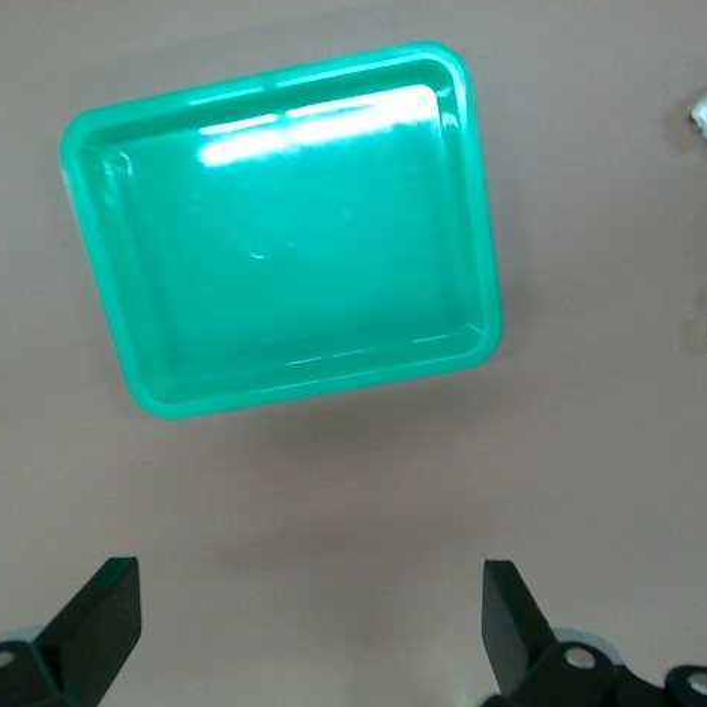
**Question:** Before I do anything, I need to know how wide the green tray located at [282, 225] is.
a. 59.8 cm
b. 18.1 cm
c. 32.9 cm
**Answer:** c

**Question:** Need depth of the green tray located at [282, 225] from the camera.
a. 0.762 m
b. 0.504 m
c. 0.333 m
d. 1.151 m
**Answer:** b

